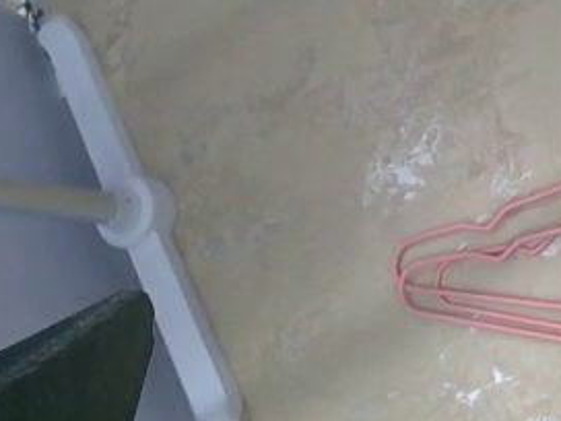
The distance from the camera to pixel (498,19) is 54cm.
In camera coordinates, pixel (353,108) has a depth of 59cm.
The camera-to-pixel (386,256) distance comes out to 57cm.
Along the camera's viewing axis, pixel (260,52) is 64cm out.
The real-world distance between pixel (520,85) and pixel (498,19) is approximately 5cm.
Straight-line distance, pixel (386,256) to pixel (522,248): 10cm.
